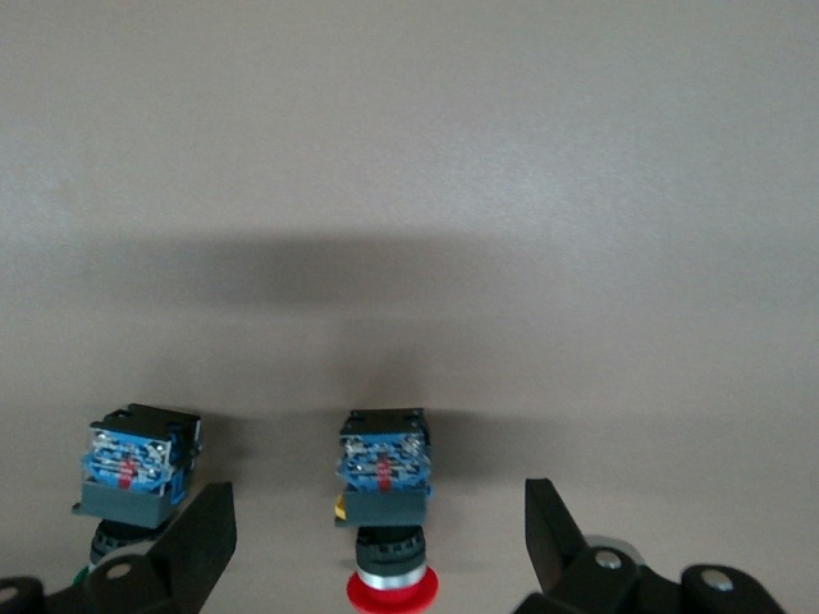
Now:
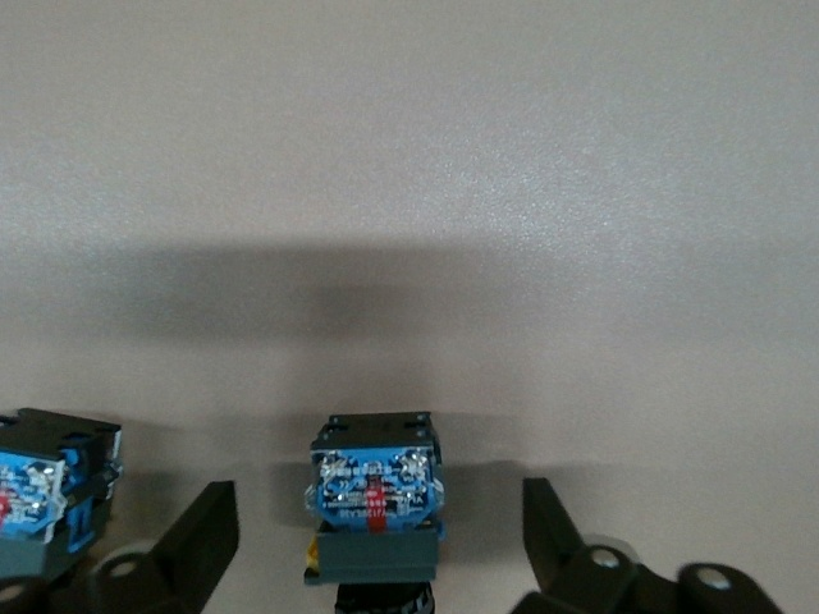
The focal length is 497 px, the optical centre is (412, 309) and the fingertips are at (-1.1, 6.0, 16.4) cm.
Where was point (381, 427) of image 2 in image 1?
[388, 419]
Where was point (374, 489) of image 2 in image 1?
[382, 462]
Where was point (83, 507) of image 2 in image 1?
[179, 474]
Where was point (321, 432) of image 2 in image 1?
[346, 423]
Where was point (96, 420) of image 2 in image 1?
[184, 412]
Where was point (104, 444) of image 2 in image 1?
[191, 430]
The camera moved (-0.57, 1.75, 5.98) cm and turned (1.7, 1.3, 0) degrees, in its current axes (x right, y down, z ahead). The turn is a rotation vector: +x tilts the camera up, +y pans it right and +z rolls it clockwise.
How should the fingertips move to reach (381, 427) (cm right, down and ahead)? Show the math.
In image 1: (388, 419)
Lens distortion: small
Corrected for the turn = (388, 419) rotated by (-1.7, -1.3, 0) degrees = (376, 435)
Disparity in y = 435 - 427 = 8 px, too small to triangulate
Estimated depth: about 14.9 cm
Right of the camera = (x - centre x) * depth / focal length = (381 - 412) * 14.9 / 497 = -0.9 cm
Down from the camera = (y - centre y) * depth / focal length = (427 - 309) * 14.9 / 497 = 3.5 cm
From the fingertips = (right, down, depth) - fingertips = (-0.9, 3.5, 14.9) - (-1.1, 6.0, 16.4) = (0.2, -2.5, -1.5) cm
Between the fingers? no
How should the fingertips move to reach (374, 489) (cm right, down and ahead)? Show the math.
In image 1: (382, 462)
Lens distortion: small, but the point shifts too little to triangulate reliably
Estimated depth: about 13.6 cm
Right of the camera = (x - centre x) * depth / focal length = (374 - 412) * 13.6 / 497 = -1.0 cm
Down from the camera = (y - centre y) * depth / focal length = (489 - 309) * 13.6 / 497 = 4.9 cm
From the fingertips = (right, down, depth) - fingertips = (-1.0, 4.9, 13.6) - (-1.1, 6.0, 16.4) = (0.1, -1.1, -2.8) cm
Between the fingers? maybe
